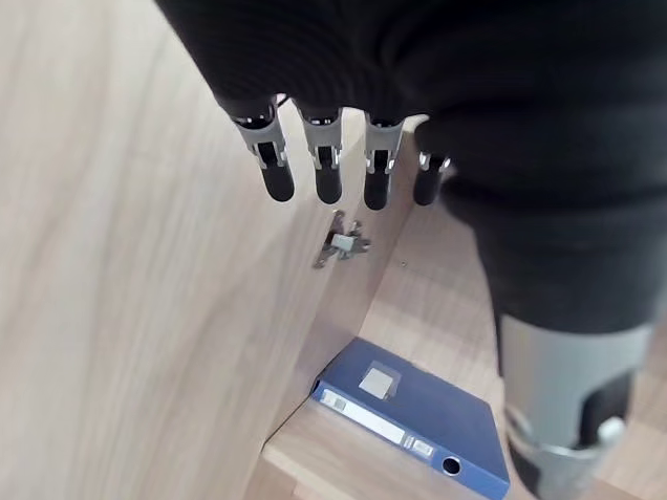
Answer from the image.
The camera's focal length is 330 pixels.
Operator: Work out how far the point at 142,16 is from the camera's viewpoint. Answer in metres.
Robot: 0.147
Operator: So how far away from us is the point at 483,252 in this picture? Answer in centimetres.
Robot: 6.6
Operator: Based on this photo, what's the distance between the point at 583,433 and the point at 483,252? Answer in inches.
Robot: 1.7
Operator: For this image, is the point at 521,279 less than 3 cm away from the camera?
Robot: No
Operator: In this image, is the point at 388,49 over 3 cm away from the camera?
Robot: Yes
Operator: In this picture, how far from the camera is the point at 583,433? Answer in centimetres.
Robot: 6.5
